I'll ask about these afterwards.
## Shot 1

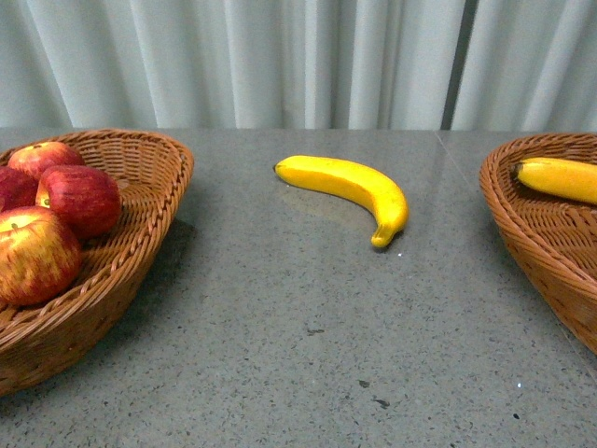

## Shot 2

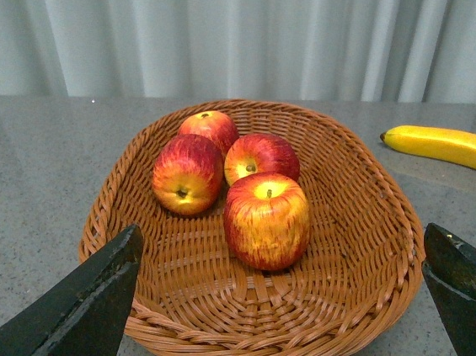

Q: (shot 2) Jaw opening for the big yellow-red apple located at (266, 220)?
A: 6.3 cm or so.
